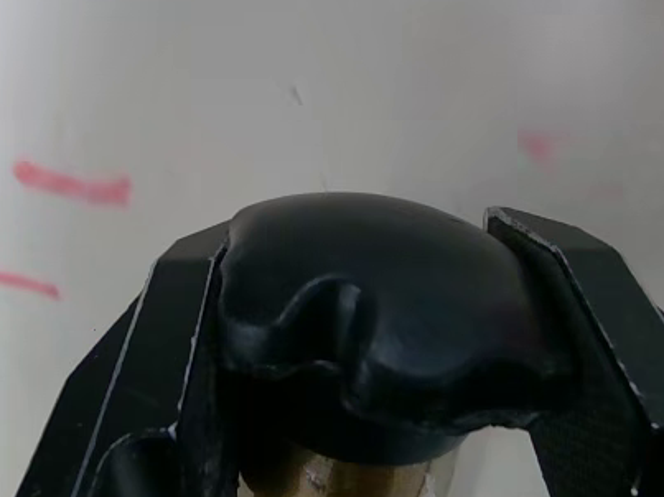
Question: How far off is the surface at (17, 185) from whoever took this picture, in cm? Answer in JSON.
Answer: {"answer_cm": 12.5}

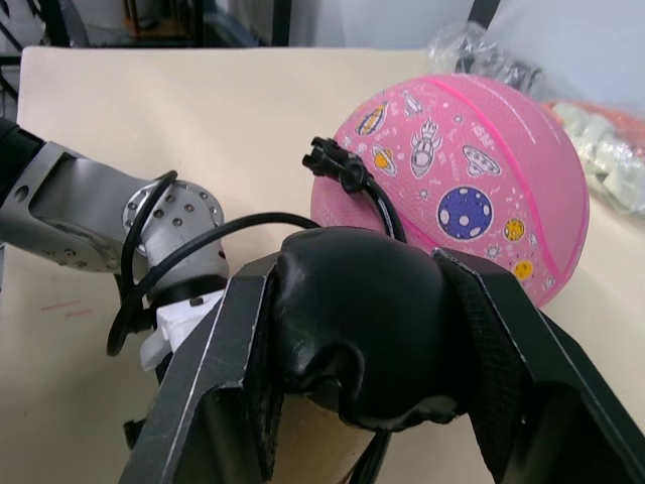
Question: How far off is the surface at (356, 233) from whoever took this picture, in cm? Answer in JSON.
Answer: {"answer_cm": 8.4}

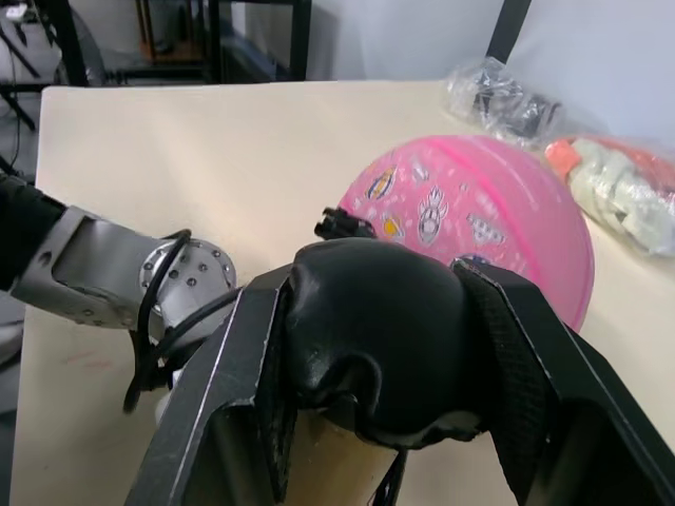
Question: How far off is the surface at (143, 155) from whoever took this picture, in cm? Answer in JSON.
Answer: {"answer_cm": 52.4}

